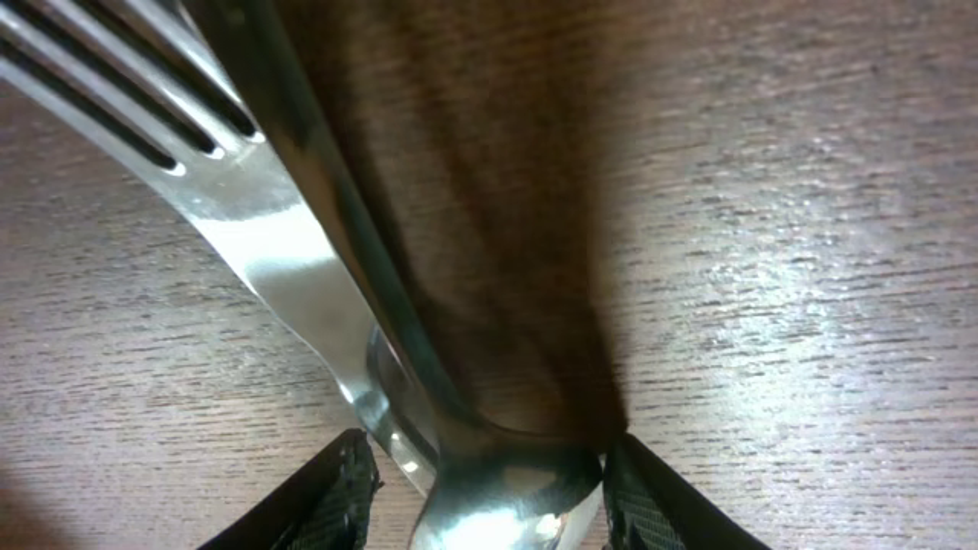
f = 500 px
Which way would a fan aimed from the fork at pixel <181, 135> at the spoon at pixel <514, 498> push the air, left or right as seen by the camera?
Right

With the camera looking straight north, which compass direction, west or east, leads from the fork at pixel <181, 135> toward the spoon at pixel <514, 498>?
East

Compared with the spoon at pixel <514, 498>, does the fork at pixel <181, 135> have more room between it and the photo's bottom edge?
Yes

